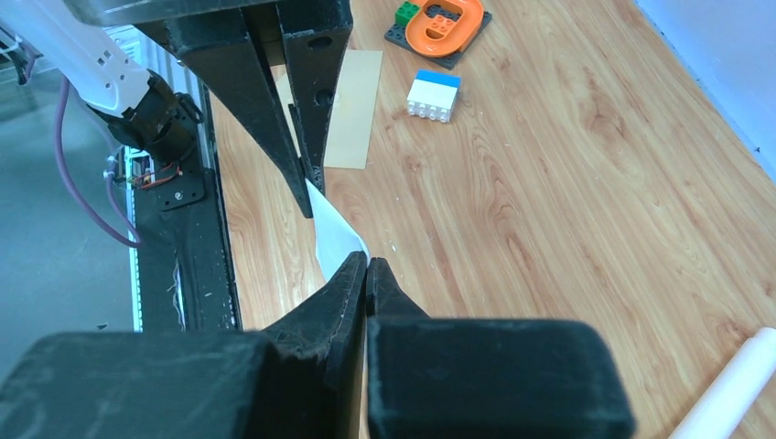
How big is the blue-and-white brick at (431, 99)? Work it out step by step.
Real size ≈ 6.8 cm
Edge pixels: (427, 117), (438, 72)
Size in the image = √((438 - 427)² + (117 - 72)²) = 46 px
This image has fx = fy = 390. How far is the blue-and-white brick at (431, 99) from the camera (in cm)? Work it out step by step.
Distance = focal length × real size / size in the image = 390 × 6.8 / 46 = 57.7 cm
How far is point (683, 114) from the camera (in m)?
0.548
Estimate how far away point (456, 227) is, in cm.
51.6
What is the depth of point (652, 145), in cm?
53.4
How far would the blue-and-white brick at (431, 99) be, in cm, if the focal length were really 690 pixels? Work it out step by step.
Distance = focal length × real size / size in the image = 690 × 6.8 / 46 = 102.0 cm
